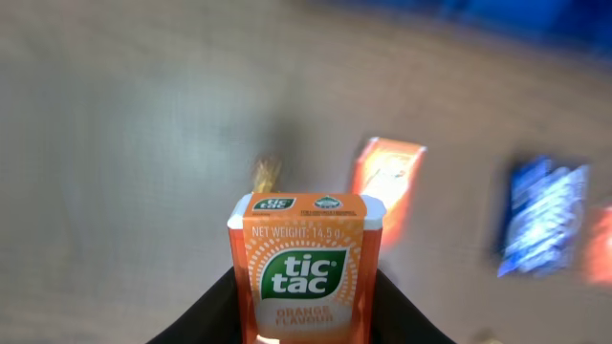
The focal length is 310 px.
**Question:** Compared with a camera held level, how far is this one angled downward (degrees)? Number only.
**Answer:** 81

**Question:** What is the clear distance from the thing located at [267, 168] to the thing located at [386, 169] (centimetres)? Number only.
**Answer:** 4.6

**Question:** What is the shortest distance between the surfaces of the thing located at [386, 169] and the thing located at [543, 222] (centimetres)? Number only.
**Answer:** 6.5

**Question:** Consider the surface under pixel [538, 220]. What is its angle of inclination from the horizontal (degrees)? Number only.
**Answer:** 2

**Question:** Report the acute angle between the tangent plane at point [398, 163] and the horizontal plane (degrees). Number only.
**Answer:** 0

